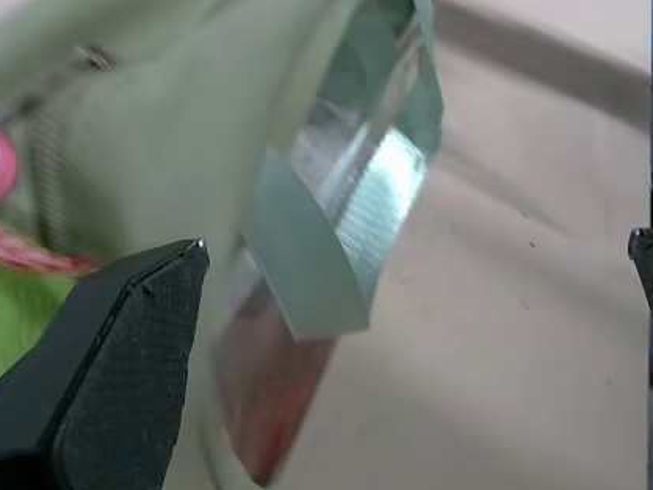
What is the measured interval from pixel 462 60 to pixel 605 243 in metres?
0.155

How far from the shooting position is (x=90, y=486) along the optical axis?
65 millimetres

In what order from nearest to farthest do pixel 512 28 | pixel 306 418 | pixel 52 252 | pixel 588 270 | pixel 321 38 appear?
pixel 52 252 → pixel 321 38 → pixel 306 418 → pixel 588 270 → pixel 512 28

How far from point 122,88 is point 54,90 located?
13 millimetres

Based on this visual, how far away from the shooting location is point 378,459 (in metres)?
0.229

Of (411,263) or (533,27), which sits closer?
(411,263)

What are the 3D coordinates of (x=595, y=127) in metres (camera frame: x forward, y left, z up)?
(0.374, -0.170, 0.074)

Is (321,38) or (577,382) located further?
(577,382)

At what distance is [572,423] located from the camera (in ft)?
0.817

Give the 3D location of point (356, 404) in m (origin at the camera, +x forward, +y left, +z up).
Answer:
(0.242, -0.012, -0.062)

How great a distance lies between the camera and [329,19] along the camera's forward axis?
175 millimetres

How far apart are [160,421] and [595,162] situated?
335 mm

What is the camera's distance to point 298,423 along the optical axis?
23.3 centimetres

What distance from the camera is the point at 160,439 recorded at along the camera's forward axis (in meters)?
0.081

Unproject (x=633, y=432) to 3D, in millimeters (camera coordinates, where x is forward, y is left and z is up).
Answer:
(250, -128, -78)

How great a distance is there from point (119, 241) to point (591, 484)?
20.8 cm

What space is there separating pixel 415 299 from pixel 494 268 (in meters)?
0.046

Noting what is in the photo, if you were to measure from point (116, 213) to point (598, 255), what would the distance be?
10.46 inches

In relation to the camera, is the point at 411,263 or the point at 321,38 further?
the point at 411,263

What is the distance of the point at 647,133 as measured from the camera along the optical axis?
0.379 meters

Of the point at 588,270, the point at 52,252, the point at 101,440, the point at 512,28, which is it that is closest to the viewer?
the point at 101,440

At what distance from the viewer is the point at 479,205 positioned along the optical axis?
319 mm

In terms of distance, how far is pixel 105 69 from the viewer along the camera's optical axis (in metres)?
0.122
